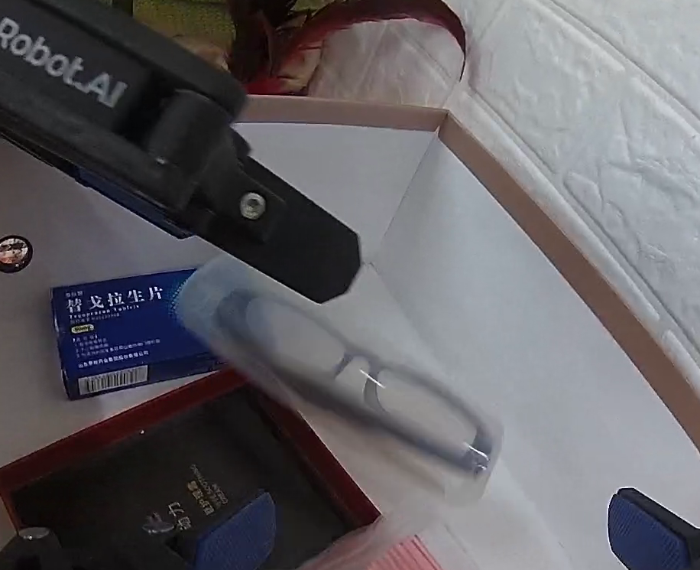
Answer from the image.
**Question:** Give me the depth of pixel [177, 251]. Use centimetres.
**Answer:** Approximately 29.1 centimetres.

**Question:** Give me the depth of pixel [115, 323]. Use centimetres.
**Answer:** Approximately 26.0 centimetres.

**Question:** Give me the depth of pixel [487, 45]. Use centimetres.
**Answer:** Approximately 32.2 centimetres.

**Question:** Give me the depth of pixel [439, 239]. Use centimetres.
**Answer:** Approximately 31.6 centimetres.

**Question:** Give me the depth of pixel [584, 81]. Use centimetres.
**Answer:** Approximately 26.3 centimetres.

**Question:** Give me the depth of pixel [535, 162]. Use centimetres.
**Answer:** Approximately 30.0 centimetres.

